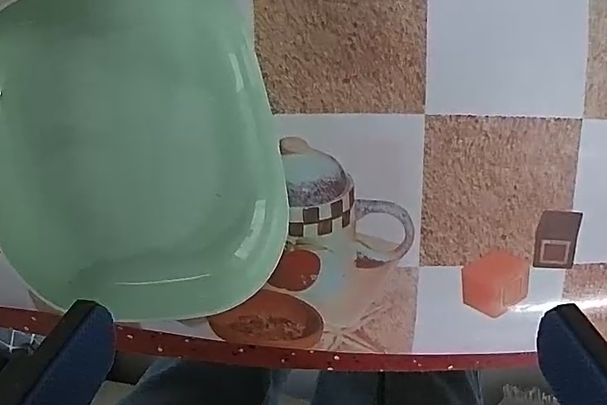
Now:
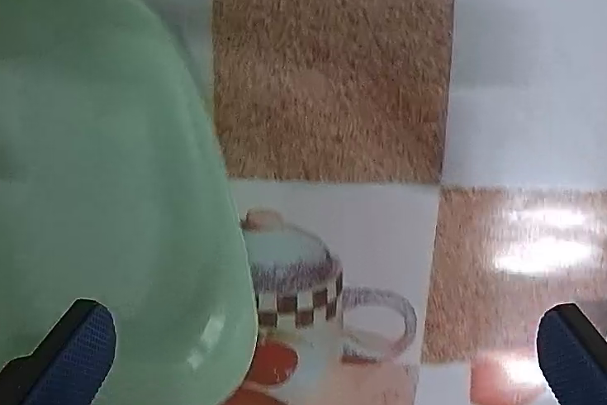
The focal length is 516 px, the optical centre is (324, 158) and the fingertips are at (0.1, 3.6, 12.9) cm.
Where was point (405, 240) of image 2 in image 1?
[401, 158]
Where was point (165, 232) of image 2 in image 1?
[219, 158]
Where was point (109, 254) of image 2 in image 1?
[174, 178]
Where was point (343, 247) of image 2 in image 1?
[353, 165]
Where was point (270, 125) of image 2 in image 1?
[296, 72]
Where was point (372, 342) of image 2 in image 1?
[379, 246]
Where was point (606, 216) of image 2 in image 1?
[560, 139]
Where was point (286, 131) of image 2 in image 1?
[308, 77]
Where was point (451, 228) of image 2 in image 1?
[435, 149]
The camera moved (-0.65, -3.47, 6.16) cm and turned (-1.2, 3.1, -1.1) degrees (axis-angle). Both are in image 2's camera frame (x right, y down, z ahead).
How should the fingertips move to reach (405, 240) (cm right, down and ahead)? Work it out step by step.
In image 1: (401, 158)
Lens distortion: small
Corrected for the turn = (401, 158) rotated by (1.2, -3.1, 1.1) degrees = (373, 148)
Shift in y = 148 - 240 = -92 px
Pixels from centre = 148 - 158 = -10 px
Depth = (focal length × move down - pixels from centre × move ahead) / shift = (516 × (-3.47) - (-10) × 6.16) / (-92) = (-1790.52 - (-61.6)) / (-92) = -1728.92 / (-92) = 18.8 cm
Right of the camera = (x - centre x) × depth / focal length = (405 - 324) × 18.8 / 516 = 3.0 cm
Down from the camera = (y - centre y) × depth / focal length = (240 - 158) × 18.8 / 516 = 3.0 cm
From the fingertips = (right, down, depth) - fingertips = (3.0, 3.0, 18.8) - (0.1, 3.6, 12.9) = (2.9, -0.6, 5.9) cm
Would the fingertips close on that exact spot? no
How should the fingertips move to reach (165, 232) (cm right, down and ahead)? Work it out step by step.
In image 1: (219, 158)
Lens distortion: small
Corrected for the turn = (219, 158) rotated by (1.2, -3.1, 1.1) degrees = (190, 145)
Shift in y = 145 - 232 = -87 px
Pixels from centre = 145 - 158 = -13 px
Depth = (focal length × move down - pixels from centre × move ahead) / shift = (516 × (-3.47) - (-13) × 6.16) / (-87) = (-1790.52 - (-80.08)) / (-87) = -1710.44 / (-87) = 19.7 cm
Right of the camera ≈ -6.3 cm
Down from the camera ≈ 2.9 cm
From the fingertips = (right, down, depth) - fingertips = (-6.3, 2.9, 19.7) - (0.1, 3.6, 12.9) = (-6.4, -0.7, 6.8) cm
Would the fingertips close on that exact spot? no
